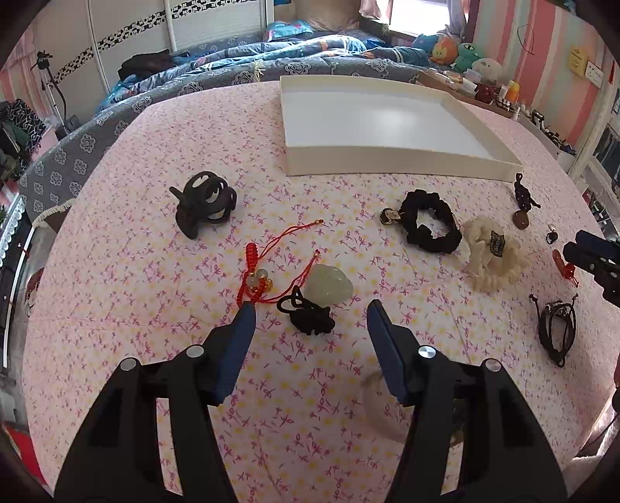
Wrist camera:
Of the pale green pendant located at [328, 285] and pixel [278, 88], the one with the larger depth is pixel [278, 88].
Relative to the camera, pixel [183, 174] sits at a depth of 23 cm.
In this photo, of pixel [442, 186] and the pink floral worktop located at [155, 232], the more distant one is pixel [442, 186].
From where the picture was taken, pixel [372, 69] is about 62 cm away.
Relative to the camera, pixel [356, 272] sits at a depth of 17 cm.
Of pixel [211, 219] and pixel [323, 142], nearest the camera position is pixel [211, 219].
